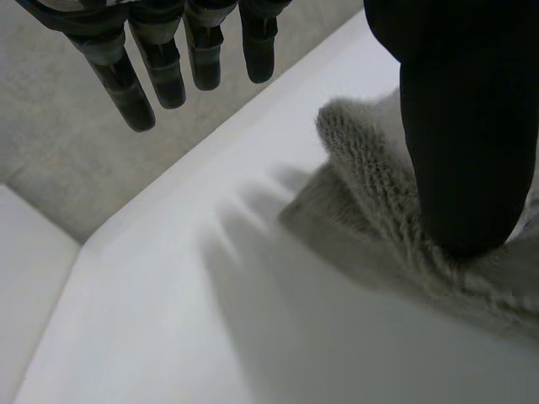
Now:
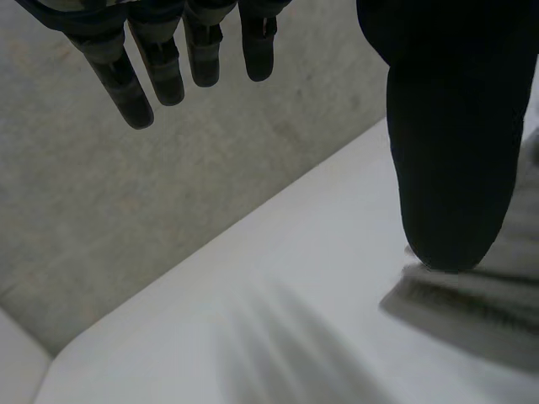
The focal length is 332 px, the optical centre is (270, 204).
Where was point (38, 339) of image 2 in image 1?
[63, 227]
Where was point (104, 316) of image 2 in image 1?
[130, 201]
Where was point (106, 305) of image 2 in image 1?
[130, 190]
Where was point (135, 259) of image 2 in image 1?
[154, 135]
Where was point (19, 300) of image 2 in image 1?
[34, 184]
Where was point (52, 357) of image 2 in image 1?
[81, 244]
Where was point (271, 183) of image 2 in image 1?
[304, 37]
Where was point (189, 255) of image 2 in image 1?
[215, 129]
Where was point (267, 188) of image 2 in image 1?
[300, 44]
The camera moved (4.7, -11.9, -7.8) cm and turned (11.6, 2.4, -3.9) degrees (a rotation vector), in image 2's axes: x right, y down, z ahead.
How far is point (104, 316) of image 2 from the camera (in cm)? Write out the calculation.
Match in image 1: (130, 201)
Lens distortion: small
Without the rotation = (130, 201) rotated by (-11.6, -2.4, 3.9) degrees = (109, 259)
Parallax in y = 259 - 316 = -57 px
Pixels from centre = 259 - 204 = 55 px
Depth = (focal length · move down - pixels from centre · move ahead) / parallax = (332 · (-11.9) - 55 · (-7.8)) / (-57) = (-3950.8 - (-429)) / (-57) = -3521.8 / (-57) = 61.8 cm
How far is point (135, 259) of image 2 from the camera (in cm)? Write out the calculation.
Match in image 1: (154, 135)
Lens distortion: small
Without the rotation = (154, 135) rotated by (-11.6, -2.4, 3.9) degrees = (144, 195)
Parallax in y = 195 - 259 = -64 px
Pixels from centre = 195 - 204 = -9 px
Depth = (focal length · move down - pixels from centre · move ahead) / parallax = (332 · (-11.9) - (-9) · (-7.8)) / (-64) = (-3950.8 - 70.2) / (-64) = -4021 / (-64) = 62.8 cm
